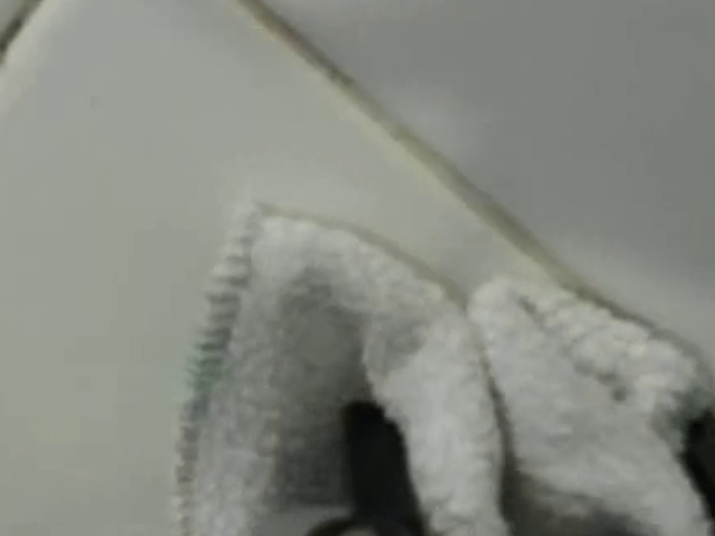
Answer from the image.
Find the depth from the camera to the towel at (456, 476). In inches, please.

Approx. 5.8in.

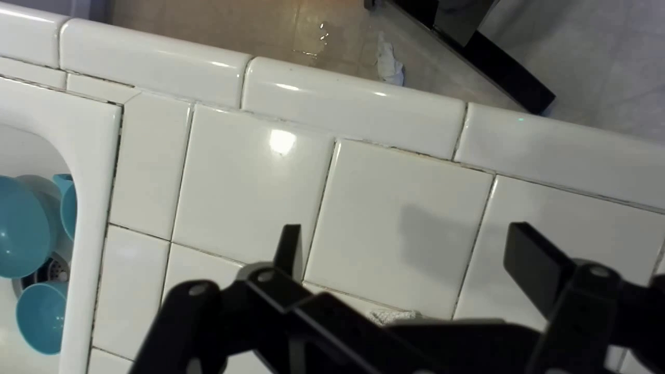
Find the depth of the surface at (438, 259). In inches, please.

Approx. 10.6in.

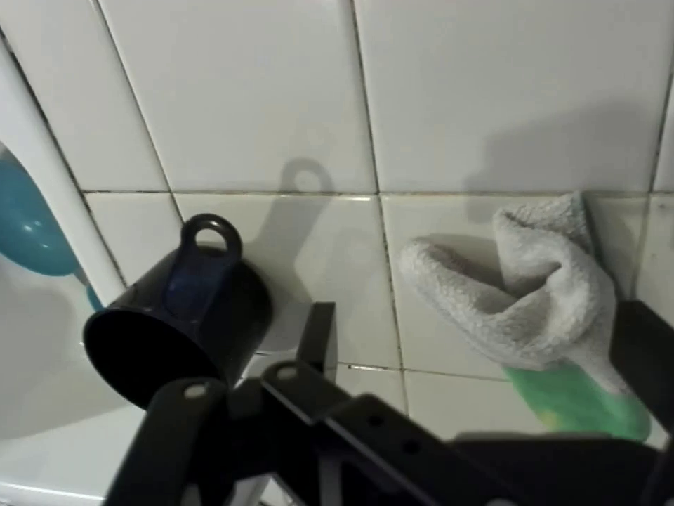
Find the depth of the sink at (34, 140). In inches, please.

Approx. 11.2in.

